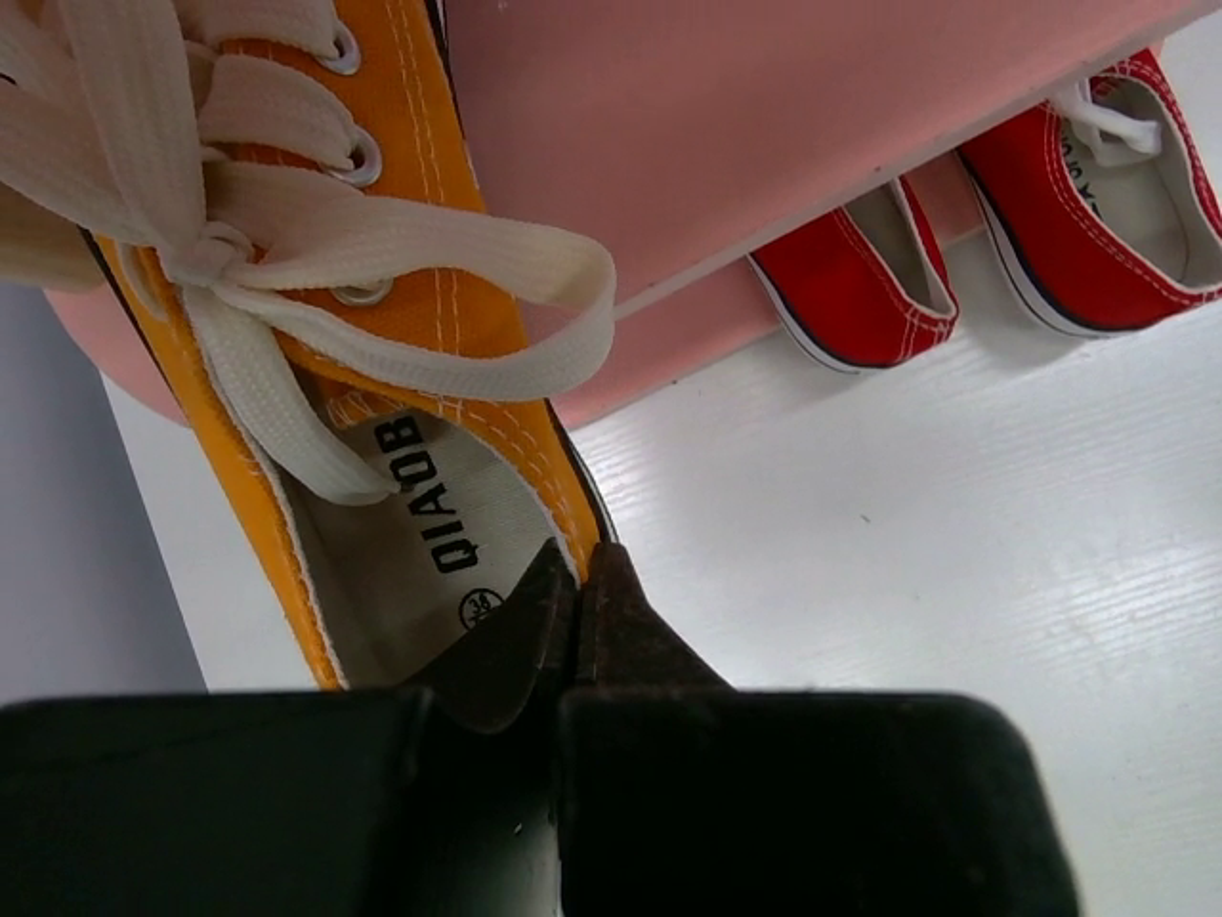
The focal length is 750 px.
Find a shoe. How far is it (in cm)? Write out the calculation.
Location: (854, 281)
Edges: (786, 327), (938, 251)
Apparent span = √((938 - 786)² + (327 - 251)²) = 170 px
Real span ≈ 6.6 cm
Depth = focal length × real span / apparent span = 750 × 6.6 / 170 = 29.1 cm
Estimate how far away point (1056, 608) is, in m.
0.344
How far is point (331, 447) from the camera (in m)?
0.120
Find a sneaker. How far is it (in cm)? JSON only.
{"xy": [256, 157], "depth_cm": 11.4}
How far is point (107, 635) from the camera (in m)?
0.432
